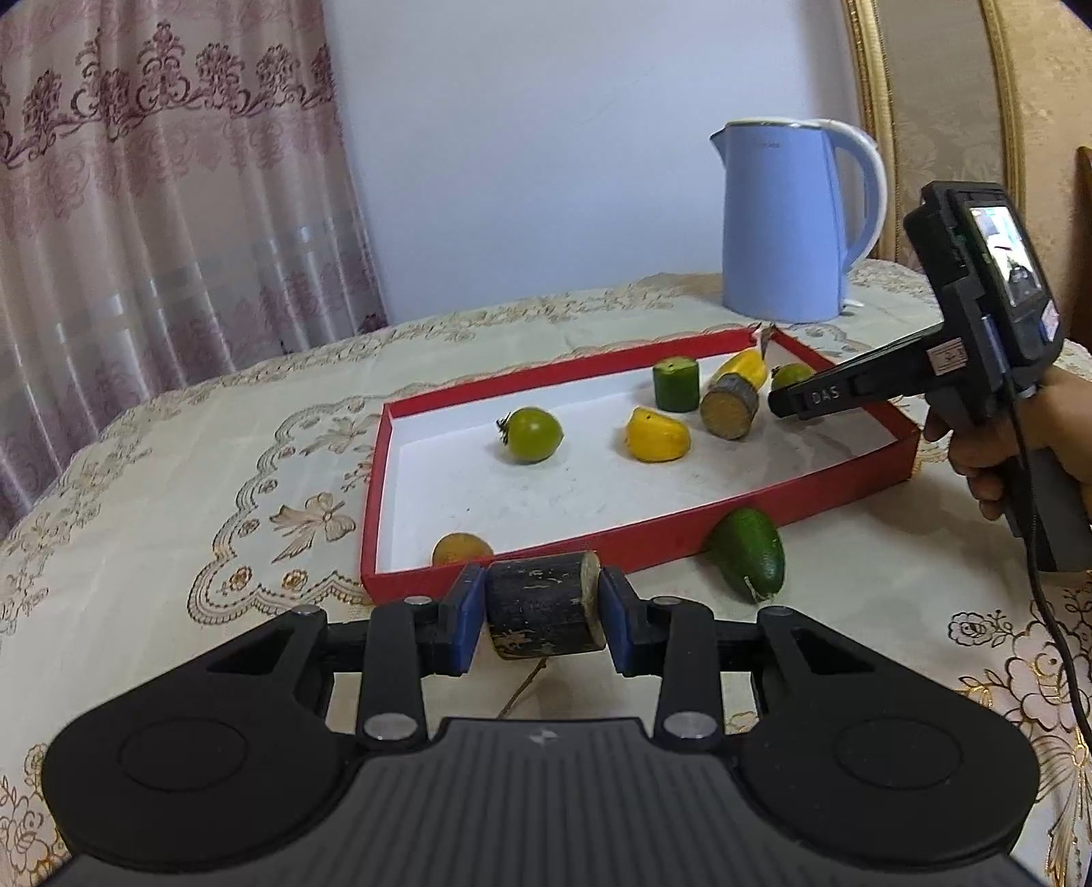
depth of the small brown fruit located at (463,548)
Give it in cm. Use a full sentence.
Answer: Relative to the camera, the small brown fruit located at (463,548) sits at a depth of 23.0 cm.
How much is the width of the yellow fruit located at (657,433)? Give it in cm. Use a full sentence.
Answer: Measured across, the yellow fruit located at (657,433) comes to 4.2 cm.
which one closer to camera, the yellow fruit located at (657,433) or the red tray? Use a full sentence.
Answer: Between the yellow fruit located at (657,433) and the red tray, the lens is nearest to the red tray.
What is the distance between the green avocado located at (748,553) and the red tray located at (615,539), measured point to point? Give it in cm. Use a full sentence.
Answer: The green avocado and the red tray sit about 5.9 cm from each other.
How far is the blue kettle from me, looking through this camera? Give it in cm. Use a full sentence.
Answer: Judging by eye, the blue kettle is 45.9 cm from the camera.
Camera-to-green avocado range? Give it in cm. Use a full sentence.
Answer: The green avocado has a depth from the camera of 20.7 cm.
